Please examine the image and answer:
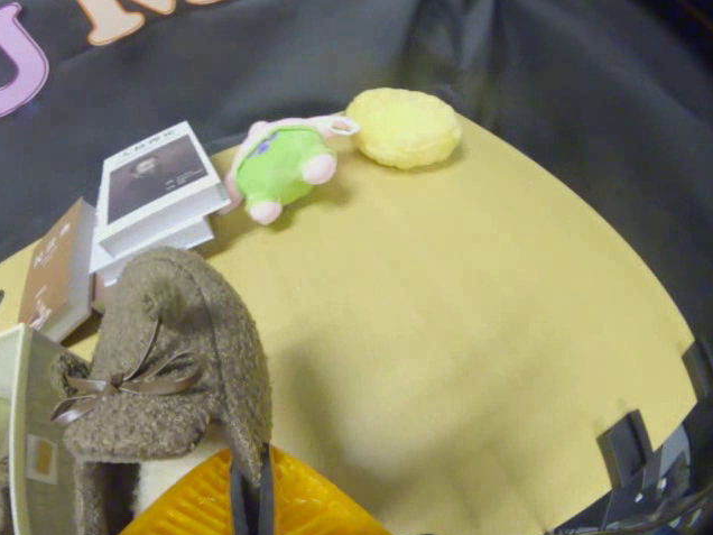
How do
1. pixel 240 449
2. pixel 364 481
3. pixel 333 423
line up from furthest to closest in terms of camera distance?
pixel 333 423 → pixel 364 481 → pixel 240 449

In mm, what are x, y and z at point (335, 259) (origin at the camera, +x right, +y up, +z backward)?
(-24, 11, -441)

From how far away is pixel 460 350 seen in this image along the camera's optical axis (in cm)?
35.5

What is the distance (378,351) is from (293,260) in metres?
0.167

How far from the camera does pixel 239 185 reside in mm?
460

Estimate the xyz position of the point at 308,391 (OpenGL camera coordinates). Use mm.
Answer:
(-42, -138, -336)

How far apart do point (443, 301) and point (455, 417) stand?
0.468 ft

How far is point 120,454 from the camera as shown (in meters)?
0.094

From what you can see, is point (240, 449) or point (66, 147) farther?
point (66, 147)

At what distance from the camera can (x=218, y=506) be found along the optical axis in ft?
0.272

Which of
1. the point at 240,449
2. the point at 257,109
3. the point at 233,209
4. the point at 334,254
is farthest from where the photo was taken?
the point at 257,109

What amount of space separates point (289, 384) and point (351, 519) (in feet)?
0.894

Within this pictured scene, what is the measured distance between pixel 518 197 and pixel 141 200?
510mm

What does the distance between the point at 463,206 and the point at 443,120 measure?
0.144 metres

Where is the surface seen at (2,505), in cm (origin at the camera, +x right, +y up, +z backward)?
(-33.0, -26.9, -15.2)

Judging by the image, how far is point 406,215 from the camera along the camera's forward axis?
48.1 centimetres

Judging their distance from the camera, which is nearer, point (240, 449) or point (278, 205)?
point (240, 449)

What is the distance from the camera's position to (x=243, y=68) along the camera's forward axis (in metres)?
0.649

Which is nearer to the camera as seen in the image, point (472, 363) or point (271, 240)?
point (472, 363)

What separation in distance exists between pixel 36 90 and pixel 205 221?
2.031ft

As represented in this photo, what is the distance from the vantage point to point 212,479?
0.323 feet

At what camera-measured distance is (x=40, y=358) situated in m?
0.199

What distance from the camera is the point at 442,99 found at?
816 mm
